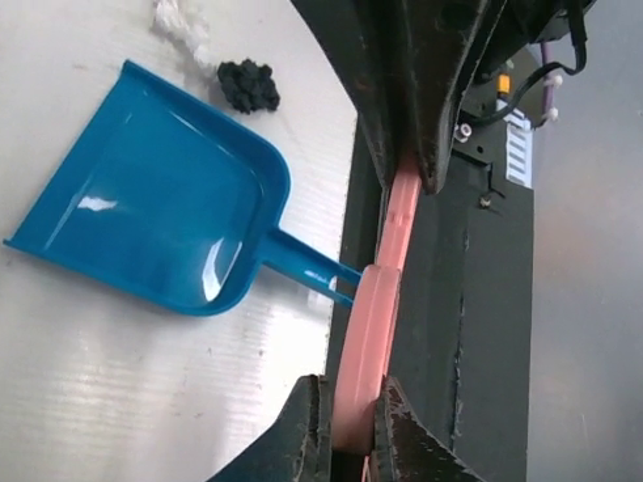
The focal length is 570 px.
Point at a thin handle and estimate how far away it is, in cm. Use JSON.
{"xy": [291, 256], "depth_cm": 32.3}
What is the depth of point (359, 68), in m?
0.145
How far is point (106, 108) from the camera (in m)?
0.303
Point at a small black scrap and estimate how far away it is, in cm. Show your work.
Location: (245, 77)
Endpoints: (245, 59), (251, 111)
Span in the image = sqrt((251 - 245)^2 + (111 - 59)^2) = 52 px
Real span ≈ 3.0 cm
Distance from the camera = focal length * real span / span in the image = 570 * 3.0 / 52 = 32.9 cm
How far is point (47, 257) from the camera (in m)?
0.266
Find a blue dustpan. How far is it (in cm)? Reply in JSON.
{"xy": [156, 212], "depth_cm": 30.5}
